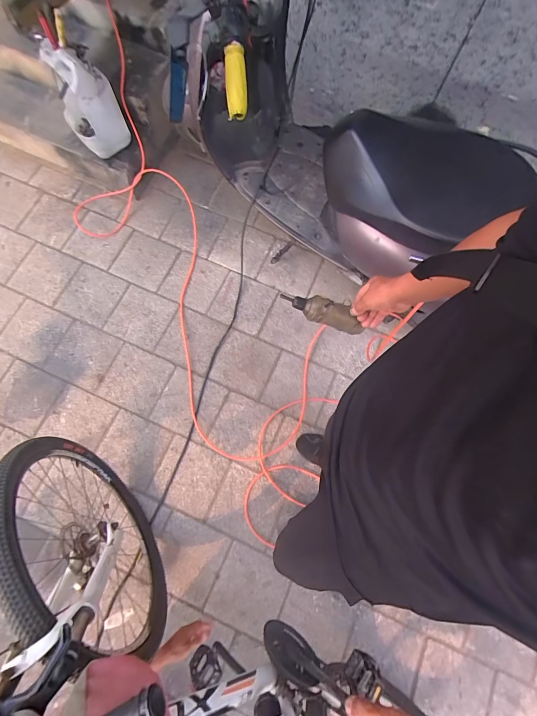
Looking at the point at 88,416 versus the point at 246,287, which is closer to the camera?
the point at 88,416

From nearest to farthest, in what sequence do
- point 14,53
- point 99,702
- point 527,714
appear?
point 99,702
point 527,714
point 14,53

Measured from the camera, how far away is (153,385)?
1.343 metres

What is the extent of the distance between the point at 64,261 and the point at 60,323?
0.949ft

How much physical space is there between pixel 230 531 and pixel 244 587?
185mm

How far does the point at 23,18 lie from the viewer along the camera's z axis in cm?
113.8

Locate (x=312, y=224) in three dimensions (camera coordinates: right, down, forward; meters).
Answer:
(0.172, -0.520, 1.279)

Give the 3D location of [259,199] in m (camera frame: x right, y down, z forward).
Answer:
(-0.034, -0.635, 1.318)

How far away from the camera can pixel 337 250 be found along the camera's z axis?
47.47 inches

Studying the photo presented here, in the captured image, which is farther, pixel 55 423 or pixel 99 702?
pixel 55 423

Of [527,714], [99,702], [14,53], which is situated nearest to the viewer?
[99,702]

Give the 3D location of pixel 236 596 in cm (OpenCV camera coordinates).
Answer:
(-11.3, 82.9, 114.5)

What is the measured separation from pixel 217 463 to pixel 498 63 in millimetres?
1767

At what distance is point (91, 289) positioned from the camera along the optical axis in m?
1.417

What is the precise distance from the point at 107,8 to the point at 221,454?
173.4 centimetres

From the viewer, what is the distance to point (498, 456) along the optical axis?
7.23 inches

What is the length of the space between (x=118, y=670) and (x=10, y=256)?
1581 mm

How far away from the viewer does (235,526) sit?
1223 mm

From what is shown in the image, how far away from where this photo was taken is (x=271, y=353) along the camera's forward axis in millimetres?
1402

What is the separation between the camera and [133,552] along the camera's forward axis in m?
1.150

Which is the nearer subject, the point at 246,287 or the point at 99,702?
the point at 99,702

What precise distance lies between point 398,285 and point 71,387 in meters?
1.280

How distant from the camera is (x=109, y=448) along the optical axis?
1.265 meters
